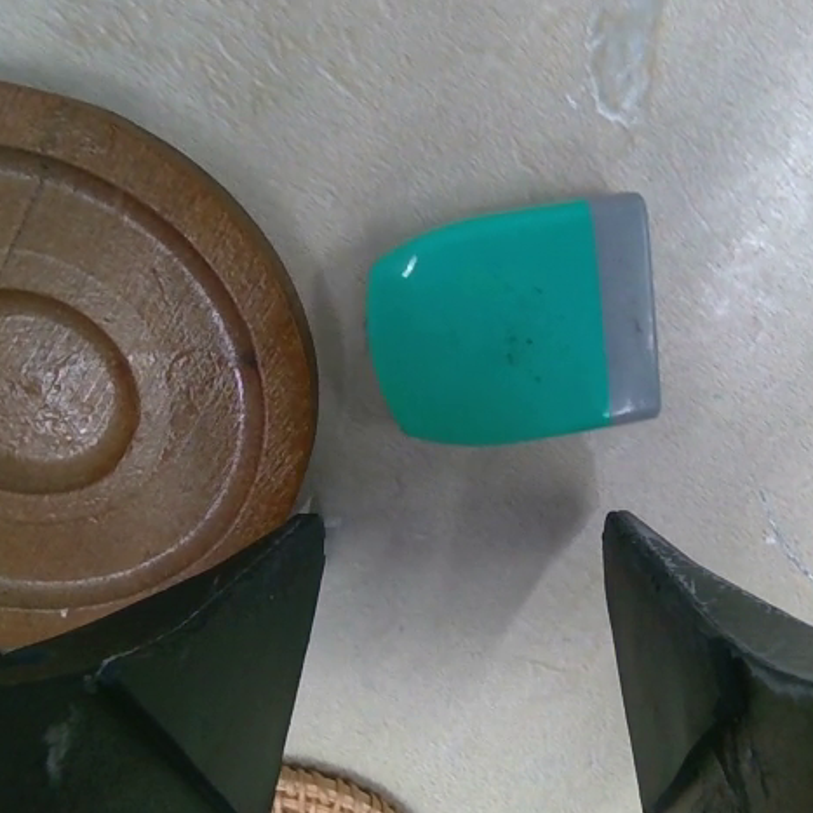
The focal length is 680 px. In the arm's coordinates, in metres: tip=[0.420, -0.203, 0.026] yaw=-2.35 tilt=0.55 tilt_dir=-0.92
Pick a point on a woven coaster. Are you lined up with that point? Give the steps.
Woven coaster: pixel (310, 799)
Where the gripper would land: (460, 514)
Offset right in the image ≈ -0.039 m
Offset up in the image ≈ -0.076 m
Image right, in the arm's axes = (cos(yaw), sin(yaw)) = (cos(-2.35), sin(-2.35)) = (-0.703, -0.711)
Image up, in the arm's axes = (-sin(yaw), cos(yaw)) = (0.711, -0.703)
Move = offset right × image right + offset up × image up = -0.039 × (-0.703, -0.711) + (-0.076) × (0.711, -0.703) = (-0.027, 0.081) m
Target = tip + move = (0.420, -0.203) + (-0.027, 0.081) = (0.393, -0.122) m
Length of the move = √((-0.027)² + 0.081²) = 0.085 m
Lined up (within 0.02 m)? 0.085 ≥ 0.02, so no
